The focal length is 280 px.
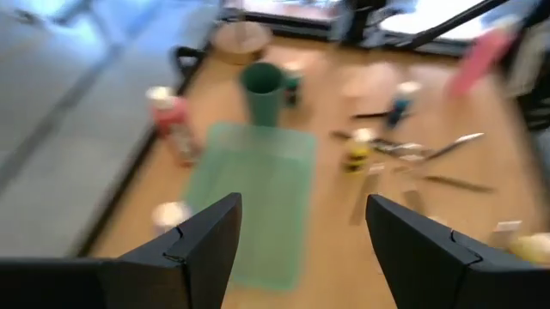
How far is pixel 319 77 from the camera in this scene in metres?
0.66

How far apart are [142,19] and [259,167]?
2459 mm

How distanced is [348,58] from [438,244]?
707mm

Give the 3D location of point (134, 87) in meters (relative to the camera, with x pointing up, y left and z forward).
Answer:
(0.469, 0.966, 1.867)

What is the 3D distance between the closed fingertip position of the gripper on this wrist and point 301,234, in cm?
35.5

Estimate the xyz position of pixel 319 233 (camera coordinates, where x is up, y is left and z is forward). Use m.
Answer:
(-0.122, -0.067, 0.450)

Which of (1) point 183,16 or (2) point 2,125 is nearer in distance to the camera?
(2) point 2,125

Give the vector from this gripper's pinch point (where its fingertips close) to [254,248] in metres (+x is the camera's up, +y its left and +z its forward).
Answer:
(-0.123, 0.046, 0.324)

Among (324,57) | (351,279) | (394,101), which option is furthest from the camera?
(324,57)

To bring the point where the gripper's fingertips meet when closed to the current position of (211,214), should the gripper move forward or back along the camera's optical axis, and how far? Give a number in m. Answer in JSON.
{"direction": "back", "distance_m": 0.025}

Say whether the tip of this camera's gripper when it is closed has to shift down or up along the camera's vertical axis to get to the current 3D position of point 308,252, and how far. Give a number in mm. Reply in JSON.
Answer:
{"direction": "down", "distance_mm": 129}

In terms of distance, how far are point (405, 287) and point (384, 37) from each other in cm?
77.5

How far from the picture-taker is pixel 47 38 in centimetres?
217.6

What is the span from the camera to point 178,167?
51.6cm

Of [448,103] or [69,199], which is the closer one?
[448,103]

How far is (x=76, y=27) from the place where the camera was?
2.27 metres

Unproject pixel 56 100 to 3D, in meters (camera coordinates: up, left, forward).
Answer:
(0.368, 1.439, 1.789)

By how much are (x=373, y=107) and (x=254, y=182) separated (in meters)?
0.31

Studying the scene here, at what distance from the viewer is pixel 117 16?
2.37 m

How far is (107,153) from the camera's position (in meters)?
1.55

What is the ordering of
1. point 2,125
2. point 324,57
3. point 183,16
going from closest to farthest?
point 324,57, point 2,125, point 183,16

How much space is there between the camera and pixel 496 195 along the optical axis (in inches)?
19.26

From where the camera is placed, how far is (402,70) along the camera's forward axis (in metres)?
0.68

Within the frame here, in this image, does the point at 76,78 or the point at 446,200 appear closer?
the point at 446,200

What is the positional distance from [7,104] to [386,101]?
229.2 cm

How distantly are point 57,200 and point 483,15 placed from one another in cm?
184.9

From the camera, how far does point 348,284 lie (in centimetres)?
40.5
